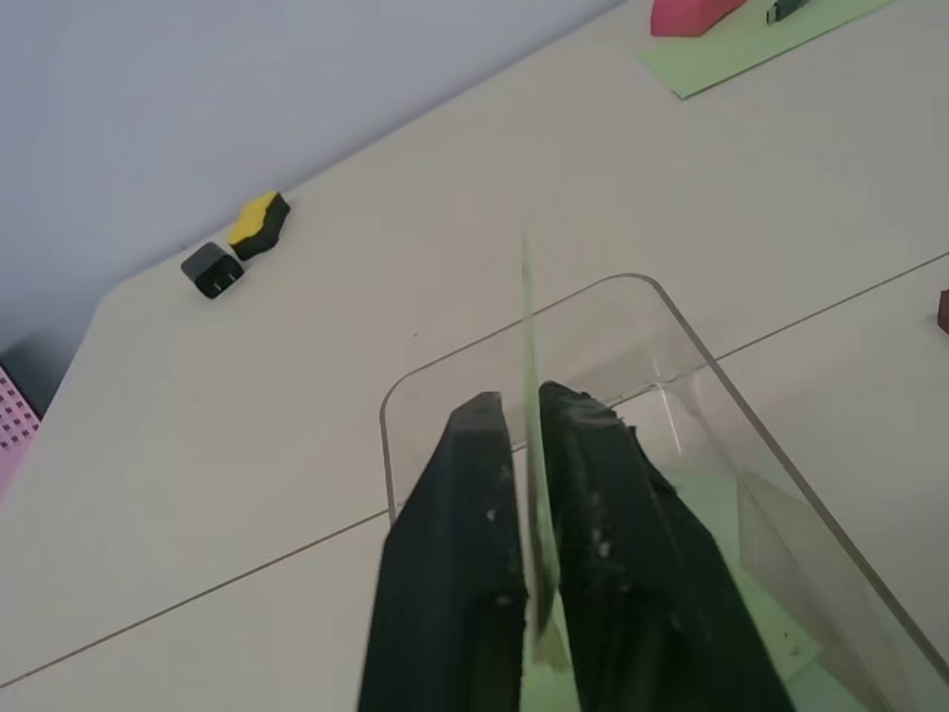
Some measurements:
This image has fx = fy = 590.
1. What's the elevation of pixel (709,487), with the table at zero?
0.0 centimetres
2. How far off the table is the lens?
18.6 centimetres
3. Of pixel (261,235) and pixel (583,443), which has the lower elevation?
Pixel (261,235)
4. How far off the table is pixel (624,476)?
12.8 centimetres
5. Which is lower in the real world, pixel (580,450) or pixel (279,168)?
Pixel (279,168)
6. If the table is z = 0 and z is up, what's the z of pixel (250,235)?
2.1 centimetres
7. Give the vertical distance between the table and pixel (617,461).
12.8 centimetres
